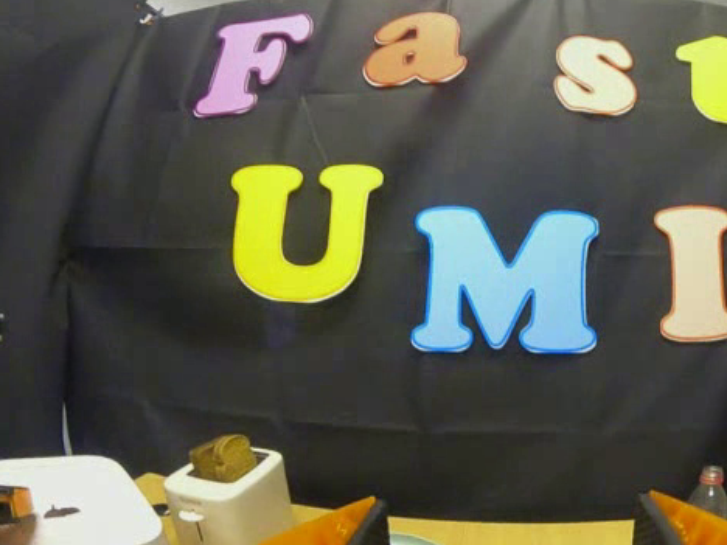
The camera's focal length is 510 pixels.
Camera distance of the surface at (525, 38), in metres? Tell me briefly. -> The distance from the camera to the surface at (525, 38) is 0.994 metres.
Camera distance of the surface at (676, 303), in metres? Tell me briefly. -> The distance from the camera to the surface at (676, 303) is 0.825 metres.
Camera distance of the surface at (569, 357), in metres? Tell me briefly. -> The distance from the camera to the surface at (569, 357) is 0.871 metres.
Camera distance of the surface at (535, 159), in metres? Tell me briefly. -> The distance from the camera to the surface at (535, 159) is 0.946 metres.
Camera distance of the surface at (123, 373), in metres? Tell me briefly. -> The distance from the camera to the surface at (123, 373) is 1.076 metres.
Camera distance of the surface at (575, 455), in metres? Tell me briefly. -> The distance from the camera to the surface at (575, 455) is 0.837 metres.
